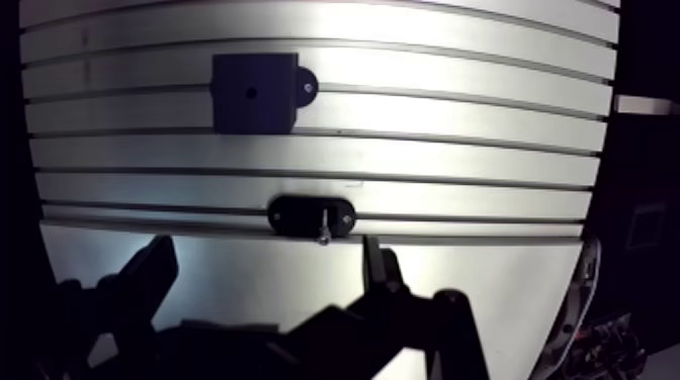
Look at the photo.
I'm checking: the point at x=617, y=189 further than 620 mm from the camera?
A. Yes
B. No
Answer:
A
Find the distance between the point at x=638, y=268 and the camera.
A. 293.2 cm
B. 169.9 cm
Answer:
B
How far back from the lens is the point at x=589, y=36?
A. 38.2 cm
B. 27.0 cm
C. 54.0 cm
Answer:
A
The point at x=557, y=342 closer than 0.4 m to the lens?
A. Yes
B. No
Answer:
B
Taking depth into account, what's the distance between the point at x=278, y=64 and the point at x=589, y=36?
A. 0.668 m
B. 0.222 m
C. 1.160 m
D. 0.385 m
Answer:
D
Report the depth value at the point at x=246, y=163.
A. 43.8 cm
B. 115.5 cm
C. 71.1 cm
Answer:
A
